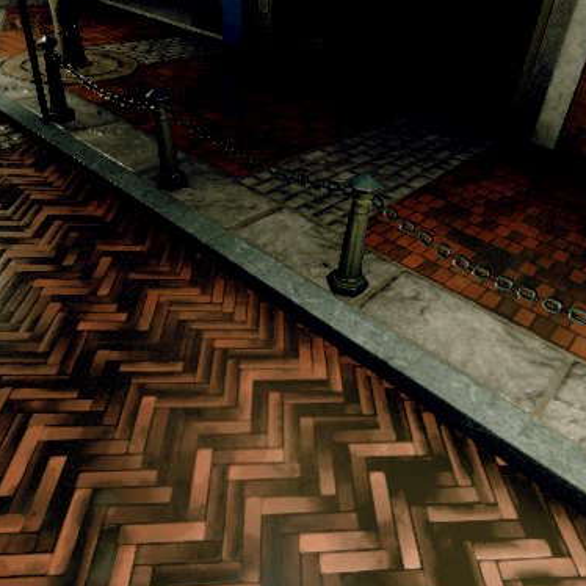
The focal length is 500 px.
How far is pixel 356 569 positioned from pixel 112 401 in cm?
150

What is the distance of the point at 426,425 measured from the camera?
285cm

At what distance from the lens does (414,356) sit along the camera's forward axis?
9.92 feet

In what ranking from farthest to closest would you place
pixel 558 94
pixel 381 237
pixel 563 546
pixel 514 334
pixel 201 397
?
pixel 558 94 > pixel 381 237 > pixel 514 334 > pixel 201 397 > pixel 563 546

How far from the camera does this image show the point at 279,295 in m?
3.43

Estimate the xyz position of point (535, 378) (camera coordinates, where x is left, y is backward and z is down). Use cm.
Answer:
(-143, -295, 48)

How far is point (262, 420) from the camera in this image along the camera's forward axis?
283cm

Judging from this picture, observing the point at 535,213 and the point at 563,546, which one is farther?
the point at 535,213

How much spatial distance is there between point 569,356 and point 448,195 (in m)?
2.12

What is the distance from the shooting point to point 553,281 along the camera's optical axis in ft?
12.3

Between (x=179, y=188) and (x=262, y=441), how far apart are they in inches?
99.9

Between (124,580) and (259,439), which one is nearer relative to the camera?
(124,580)

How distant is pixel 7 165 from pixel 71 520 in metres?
3.80

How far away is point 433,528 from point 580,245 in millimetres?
2912

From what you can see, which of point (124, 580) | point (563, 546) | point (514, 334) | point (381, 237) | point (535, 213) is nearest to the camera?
point (124, 580)

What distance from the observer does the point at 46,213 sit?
4275 millimetres

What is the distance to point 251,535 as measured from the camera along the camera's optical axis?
7.82ft

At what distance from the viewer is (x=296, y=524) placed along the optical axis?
7.97ft

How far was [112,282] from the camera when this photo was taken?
3.64m

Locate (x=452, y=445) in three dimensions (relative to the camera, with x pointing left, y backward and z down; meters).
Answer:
(-0.86, -2.76, 0.79)

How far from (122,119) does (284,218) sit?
2.71 m

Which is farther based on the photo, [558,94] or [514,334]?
[558,94]

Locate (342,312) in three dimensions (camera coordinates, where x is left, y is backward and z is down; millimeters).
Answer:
(-336, -3288, 105)
